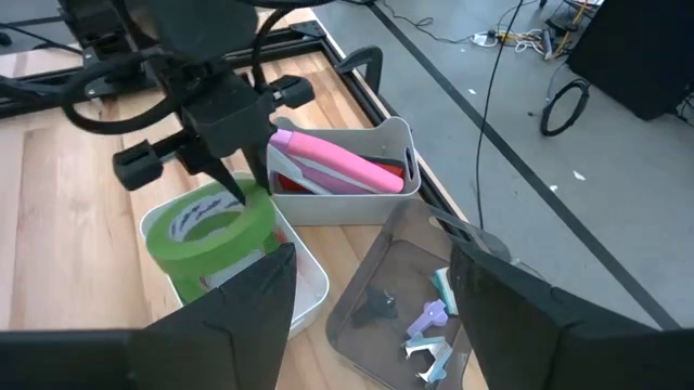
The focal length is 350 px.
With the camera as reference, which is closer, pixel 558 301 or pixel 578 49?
pixel 558 301

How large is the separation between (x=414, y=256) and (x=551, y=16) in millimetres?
2707

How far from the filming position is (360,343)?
39.0 centimetres

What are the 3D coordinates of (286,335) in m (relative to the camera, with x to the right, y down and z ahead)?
(-0.015, 0.036, 0.092)

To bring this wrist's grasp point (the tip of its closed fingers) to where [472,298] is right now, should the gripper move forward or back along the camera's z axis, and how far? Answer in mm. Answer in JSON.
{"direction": "back", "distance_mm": 18}

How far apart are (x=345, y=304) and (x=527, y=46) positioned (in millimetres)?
2571

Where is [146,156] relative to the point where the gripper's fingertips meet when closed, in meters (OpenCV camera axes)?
(-0.166, -0.050, 0.165)

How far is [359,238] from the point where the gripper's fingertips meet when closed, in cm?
36.8

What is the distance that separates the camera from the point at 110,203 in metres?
0.48

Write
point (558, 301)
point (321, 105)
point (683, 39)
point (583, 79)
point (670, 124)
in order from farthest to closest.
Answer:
point (583, 79) > point (670, 124) > point (683, 39) > point (321, 105) > point (558, 301)

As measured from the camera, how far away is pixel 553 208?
1.57m

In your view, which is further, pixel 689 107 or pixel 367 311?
pixel 689 107

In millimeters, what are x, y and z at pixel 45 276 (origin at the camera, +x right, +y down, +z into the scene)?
(-363, 97, 421)

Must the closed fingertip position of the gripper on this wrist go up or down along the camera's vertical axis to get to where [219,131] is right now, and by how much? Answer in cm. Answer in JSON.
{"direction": "up", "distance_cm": 6.5}

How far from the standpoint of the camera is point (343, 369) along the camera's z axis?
1.251ft

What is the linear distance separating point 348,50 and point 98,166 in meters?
1.94

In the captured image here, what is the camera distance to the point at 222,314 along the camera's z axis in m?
0.06

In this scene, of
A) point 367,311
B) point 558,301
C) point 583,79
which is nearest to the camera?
point 558,301

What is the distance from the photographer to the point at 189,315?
62 millimetres

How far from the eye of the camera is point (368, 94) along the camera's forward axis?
0.62m

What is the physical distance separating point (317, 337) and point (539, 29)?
2.78 m

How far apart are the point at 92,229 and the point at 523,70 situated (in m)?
2.38

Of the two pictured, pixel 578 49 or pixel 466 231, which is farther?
pixel 578 49

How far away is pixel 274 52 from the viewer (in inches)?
26.99

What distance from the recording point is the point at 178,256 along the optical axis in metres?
0.30

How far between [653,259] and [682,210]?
0.36m

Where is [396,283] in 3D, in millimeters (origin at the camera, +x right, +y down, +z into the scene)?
(65, 108, 439)
